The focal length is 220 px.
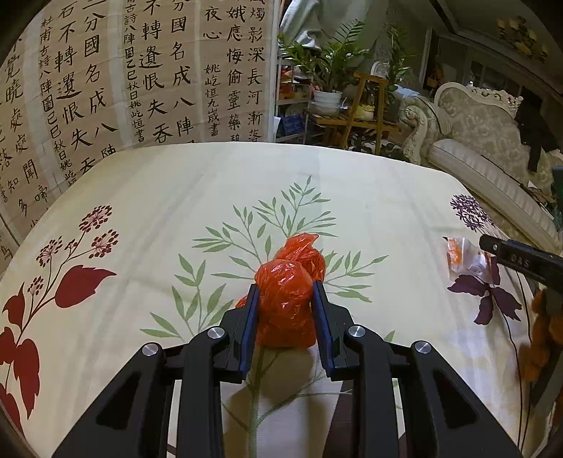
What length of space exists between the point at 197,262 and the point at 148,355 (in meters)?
0.12

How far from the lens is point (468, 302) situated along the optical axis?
149 millimetres

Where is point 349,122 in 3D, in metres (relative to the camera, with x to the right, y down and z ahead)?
(0.353, -0.563, 1.035)

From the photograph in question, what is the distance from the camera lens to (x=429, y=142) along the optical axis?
1.21 m

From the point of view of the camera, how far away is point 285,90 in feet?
3.79

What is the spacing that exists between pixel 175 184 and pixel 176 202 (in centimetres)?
4.5

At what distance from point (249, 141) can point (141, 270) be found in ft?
2.97

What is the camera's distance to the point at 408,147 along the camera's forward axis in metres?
1.36

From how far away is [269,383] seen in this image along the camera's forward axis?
0.11m

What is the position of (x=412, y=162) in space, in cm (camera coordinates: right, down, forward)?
(95.1, -49.5, 136.9)

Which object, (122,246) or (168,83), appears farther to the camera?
(168,83)

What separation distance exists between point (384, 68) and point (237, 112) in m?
2.68

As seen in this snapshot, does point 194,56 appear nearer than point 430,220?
No

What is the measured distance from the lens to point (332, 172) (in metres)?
0.31

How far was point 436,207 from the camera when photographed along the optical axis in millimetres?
263

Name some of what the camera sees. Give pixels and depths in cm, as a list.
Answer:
- crumpled red plastic bag [286, 300]: 10.5 cm
- floral tablecloth [174, 195]: 24.8 cm

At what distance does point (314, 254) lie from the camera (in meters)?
0.14

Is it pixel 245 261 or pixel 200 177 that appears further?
pixel 200 177
